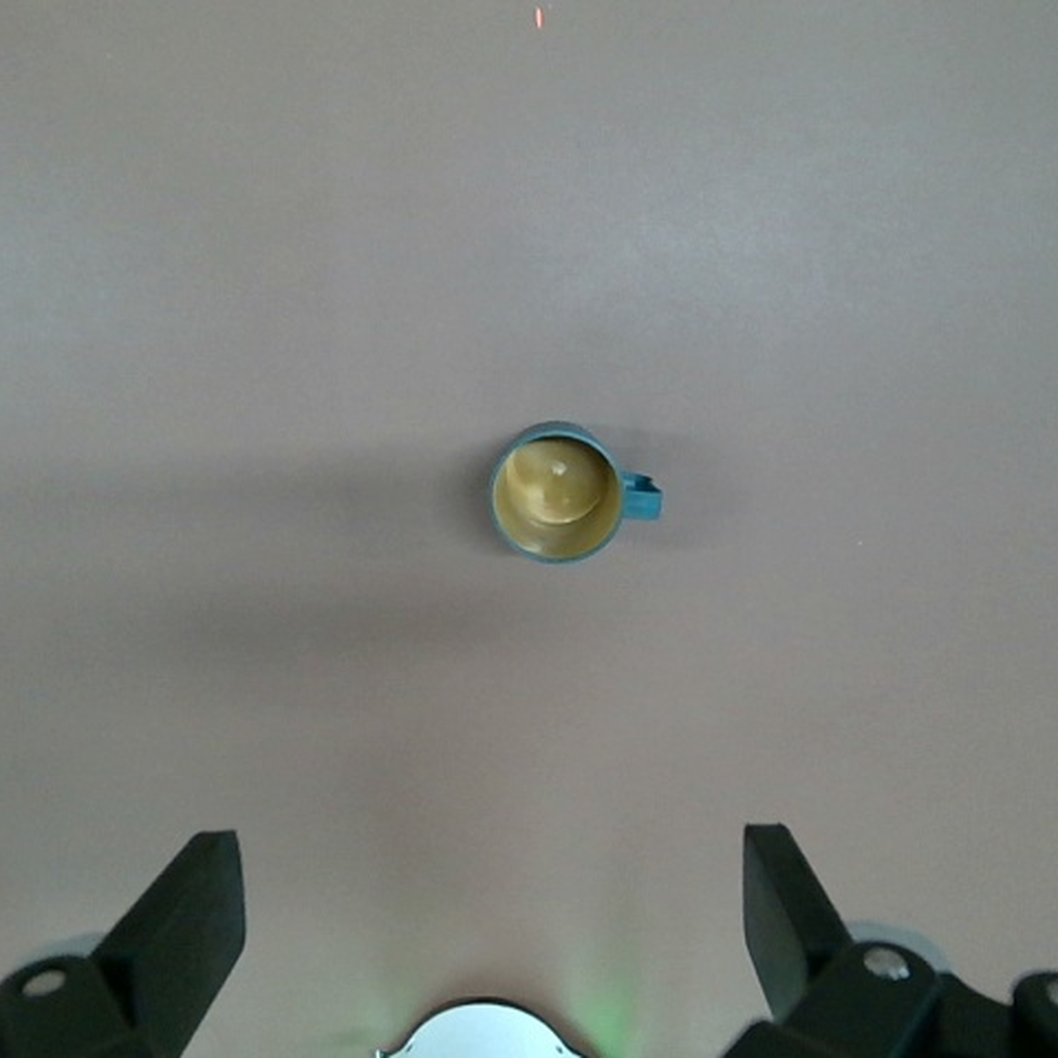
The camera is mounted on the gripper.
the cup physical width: 97 mm.
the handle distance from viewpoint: 568 mm.
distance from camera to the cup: 599 mm.
